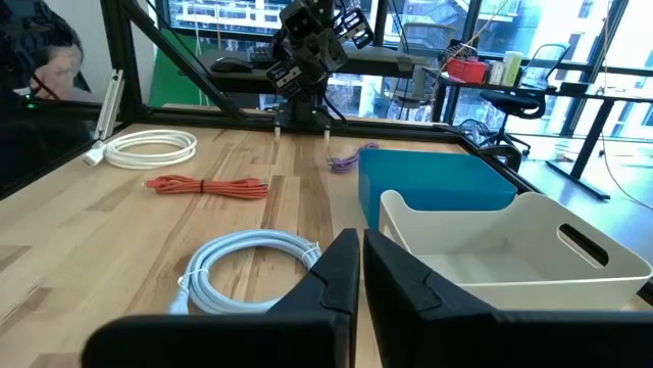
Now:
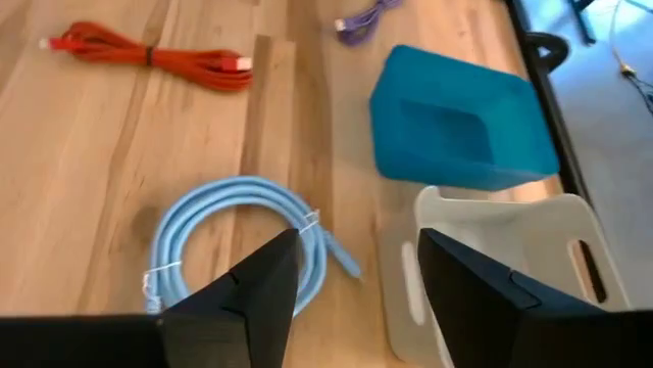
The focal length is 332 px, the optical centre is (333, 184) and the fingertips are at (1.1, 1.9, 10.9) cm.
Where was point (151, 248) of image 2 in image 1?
[186, 267]
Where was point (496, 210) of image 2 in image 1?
[473, 218]
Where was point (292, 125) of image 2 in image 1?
[298, 211]
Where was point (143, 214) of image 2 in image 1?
[184, 258]
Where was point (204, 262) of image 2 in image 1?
[227, 282]
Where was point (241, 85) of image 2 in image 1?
[261, 195]
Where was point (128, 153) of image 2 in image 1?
[180, 231]
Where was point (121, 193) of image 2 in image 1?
[172, 249]
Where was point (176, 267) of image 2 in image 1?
[204, 273]
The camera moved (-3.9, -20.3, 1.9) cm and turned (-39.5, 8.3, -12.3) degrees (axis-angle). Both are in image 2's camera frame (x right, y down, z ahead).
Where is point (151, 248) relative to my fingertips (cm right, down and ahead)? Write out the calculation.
Same point in image 1: (186, 267)
Lens distortion: small
Without the rotation = (186, 267) rotated by (39.5, -8.3, 12.3) degrees = (112, -25)
Disparity in y = -25 - 248 = -273 px
Pixels from centre = -25 - 184 = -209 px
Depth = (focal length * move down - pixels from centre * move ahead) / disparity = (332 * (-20.3) - (-209) * 1.9) / (-273) = (-6739.6 - (-397.1)) / (-273) = -6342.5 / (-273) = 23.2 cm
Right of the camera = (x - centre x) * depth / focal length = (151 - 333) * 23.2 / 332 = -12.7 cm
Down from the camera = (y - centre y) * depth / focal length = (248 - 184) * 23.2 / 332 = 4.5 cm
From the fingertips = (right, down, depth) - fingertips = (-12.7, 4.5, 23.2) - (1.1, 1.9, 10.9) = (-13.8, 2.6, 12.3) cm
Between the fingers? no
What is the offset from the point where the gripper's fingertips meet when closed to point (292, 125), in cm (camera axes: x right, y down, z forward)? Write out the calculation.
Same point in image 1: (298, 211)
Lens distortion: small
Without the rotation = (298, 211) rotated by (39.5, -8.3, 12.3) degrees = (256, -67)
Disparity in y = -67 - 125 = -192 px
Pixels from centre = -67 - 184 = -251 px
Depth = (focal length * move down - pixels from centre * move ahead) / disparity = (332 * (-20.3) - (-251) * 1.9) / (-192) = (-6739.6 - (-476.9)) / (-192) = -6262.7 / (-192) = 32.6 cm
Right of the camera = (x - centre x) * depth / focal length = (292 - 333) * 32.6 / 332 = -4.0 cm
Down from the camera = (y - centre y) * depth / focal length = (125 - 184) * 32.6 / 332 = -5.8 cm
From the fingertips = (right, down, depth) - fingertips = (-4.0, -5.8, 32.6) - (1.1, 1.9, 10.9) = (-5.1, -7.7, 21.7) cm
Between the fingers? no
